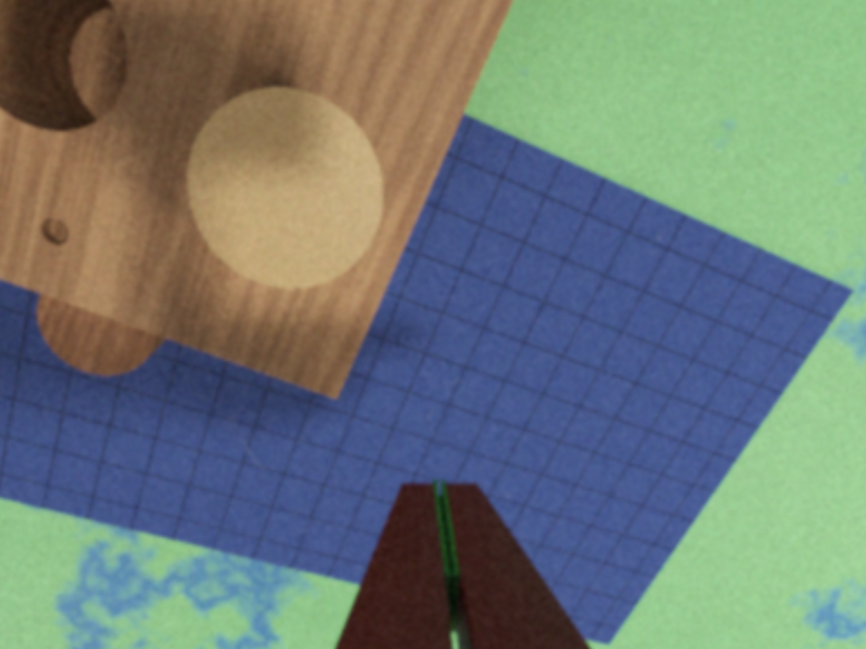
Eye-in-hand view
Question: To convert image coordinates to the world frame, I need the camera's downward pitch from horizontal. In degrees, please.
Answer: 70

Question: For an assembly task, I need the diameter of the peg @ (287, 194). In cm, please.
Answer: 3

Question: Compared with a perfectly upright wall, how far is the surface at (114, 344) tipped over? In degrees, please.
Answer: 90

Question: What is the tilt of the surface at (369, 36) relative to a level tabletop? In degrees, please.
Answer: 0

